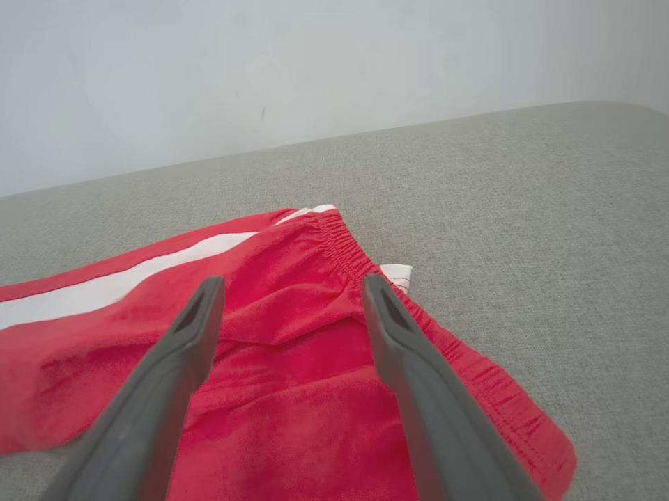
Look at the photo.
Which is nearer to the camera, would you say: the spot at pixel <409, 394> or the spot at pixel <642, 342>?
spot at pixel <409, 394>

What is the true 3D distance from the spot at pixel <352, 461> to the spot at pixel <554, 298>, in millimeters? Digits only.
141

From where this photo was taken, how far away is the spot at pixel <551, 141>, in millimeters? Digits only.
334

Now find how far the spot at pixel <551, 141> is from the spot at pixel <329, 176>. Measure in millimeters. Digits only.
206

